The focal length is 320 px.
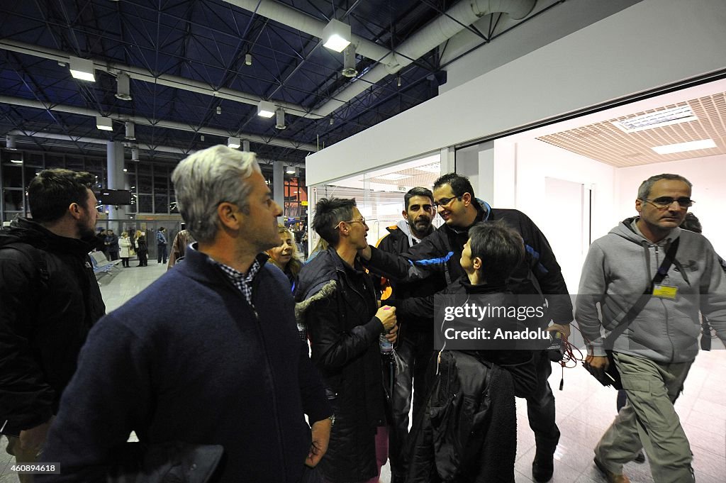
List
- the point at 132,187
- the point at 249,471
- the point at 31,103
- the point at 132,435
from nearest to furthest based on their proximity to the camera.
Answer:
the point at 249,471 → the point at 132,435 → the point at 31,103 → the point at 132,187

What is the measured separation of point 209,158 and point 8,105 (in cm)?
1755

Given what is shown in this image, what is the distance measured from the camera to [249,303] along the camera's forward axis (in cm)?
90

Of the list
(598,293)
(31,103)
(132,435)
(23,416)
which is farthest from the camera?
(31,103)

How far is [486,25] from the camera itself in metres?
6.70

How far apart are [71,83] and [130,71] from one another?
3913mm

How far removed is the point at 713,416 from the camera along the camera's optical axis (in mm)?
2715

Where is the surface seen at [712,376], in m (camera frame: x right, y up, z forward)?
(3.71, -1.44, 3.37)

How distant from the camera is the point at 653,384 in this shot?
1.82 metres

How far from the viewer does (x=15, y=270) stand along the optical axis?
1396 millimetres

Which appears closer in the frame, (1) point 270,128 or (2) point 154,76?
(2) point 154,76

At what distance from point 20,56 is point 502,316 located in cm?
1345

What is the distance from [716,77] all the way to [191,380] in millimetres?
3454

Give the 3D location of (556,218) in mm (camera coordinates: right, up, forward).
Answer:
(2539, 297, 4156)

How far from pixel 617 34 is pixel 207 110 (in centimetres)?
1330

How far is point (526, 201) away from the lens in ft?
13.1

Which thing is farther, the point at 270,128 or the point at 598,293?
the point at 270,128

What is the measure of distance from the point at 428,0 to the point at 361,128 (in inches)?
355

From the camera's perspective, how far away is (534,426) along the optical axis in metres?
2.08

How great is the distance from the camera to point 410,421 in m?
2.76

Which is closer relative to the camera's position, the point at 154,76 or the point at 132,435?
the point at 132,435

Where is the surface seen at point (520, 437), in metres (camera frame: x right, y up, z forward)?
(1.25, -1.55, 2.52)

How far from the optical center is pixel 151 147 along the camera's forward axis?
1573 centimetres
